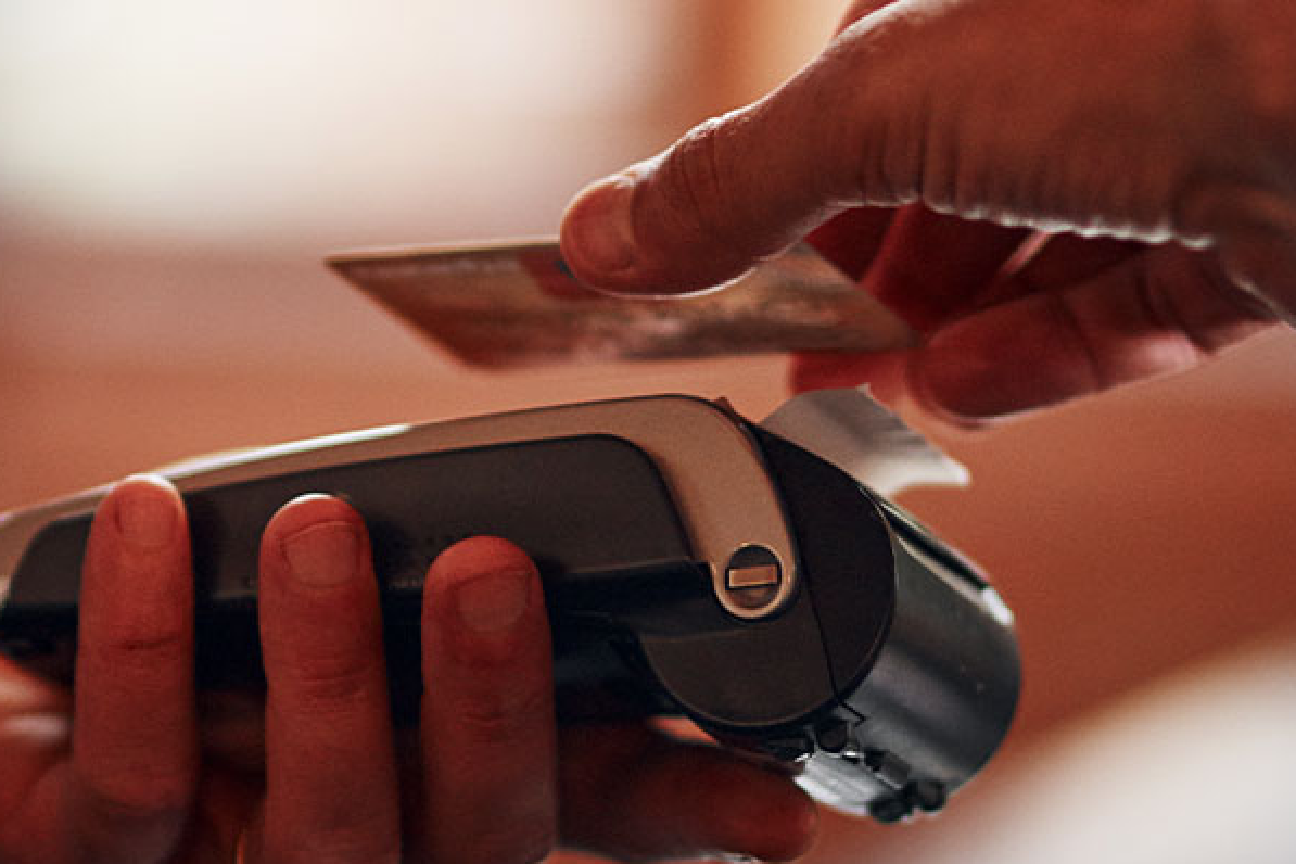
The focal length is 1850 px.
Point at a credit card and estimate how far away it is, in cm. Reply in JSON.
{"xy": [615, 328], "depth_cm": 27.4}
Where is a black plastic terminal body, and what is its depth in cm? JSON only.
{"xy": [626, 604], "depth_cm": 23.5}
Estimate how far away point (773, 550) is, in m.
0.227
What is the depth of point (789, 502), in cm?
23.0
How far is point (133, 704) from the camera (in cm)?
25.3
